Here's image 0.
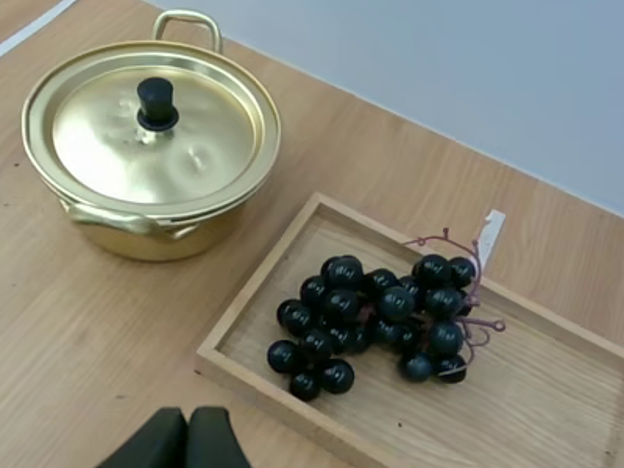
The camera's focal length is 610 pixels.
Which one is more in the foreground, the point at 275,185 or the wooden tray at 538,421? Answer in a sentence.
The wooden tray at 538,421 is in front.
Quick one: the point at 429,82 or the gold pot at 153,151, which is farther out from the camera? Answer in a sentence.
The point at 429,82 is more distant.
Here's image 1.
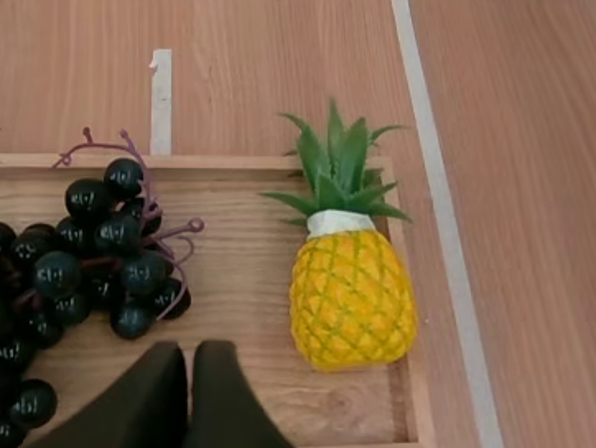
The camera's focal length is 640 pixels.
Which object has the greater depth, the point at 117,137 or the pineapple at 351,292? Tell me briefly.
Probably the point at 117,137.
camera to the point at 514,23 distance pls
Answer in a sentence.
It's roughly 44.5 cm from the lens.
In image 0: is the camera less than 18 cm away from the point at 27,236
No
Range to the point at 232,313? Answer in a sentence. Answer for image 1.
I'd estimate 32.7 cm.
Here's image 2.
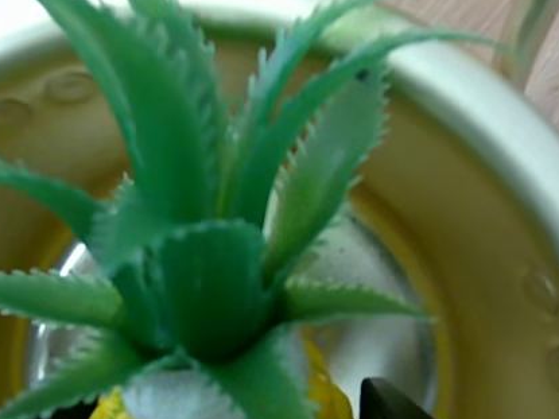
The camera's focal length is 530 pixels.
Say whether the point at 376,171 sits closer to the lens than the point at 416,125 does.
No
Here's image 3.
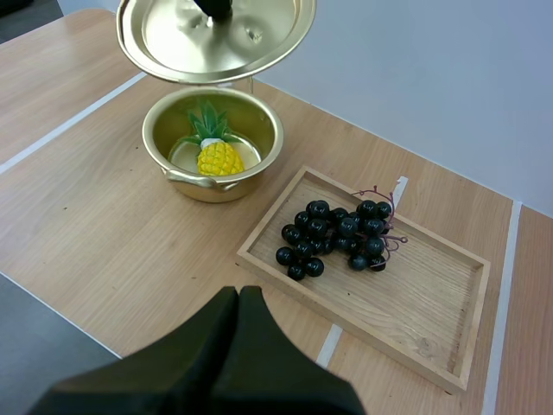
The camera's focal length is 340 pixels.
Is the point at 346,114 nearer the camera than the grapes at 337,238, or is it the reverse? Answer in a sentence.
That's the grapes at 337,238.
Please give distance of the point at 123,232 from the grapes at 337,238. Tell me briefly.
24.4 cm
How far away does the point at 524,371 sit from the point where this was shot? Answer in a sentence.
Its depth is about 35.4 cm.
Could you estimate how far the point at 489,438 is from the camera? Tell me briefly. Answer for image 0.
Looks like 37.4 cm.
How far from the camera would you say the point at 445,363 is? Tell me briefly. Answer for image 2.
Roughly 14.4 cm.
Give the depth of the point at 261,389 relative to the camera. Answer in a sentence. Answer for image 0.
That's 35.0 cm.
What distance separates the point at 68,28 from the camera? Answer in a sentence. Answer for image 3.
That's 59.0 cm.
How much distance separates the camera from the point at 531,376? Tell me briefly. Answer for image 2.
About 10.3 cm from the camera.
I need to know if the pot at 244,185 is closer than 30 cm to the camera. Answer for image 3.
No
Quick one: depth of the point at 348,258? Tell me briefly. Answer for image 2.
15.1 cm from the camera.
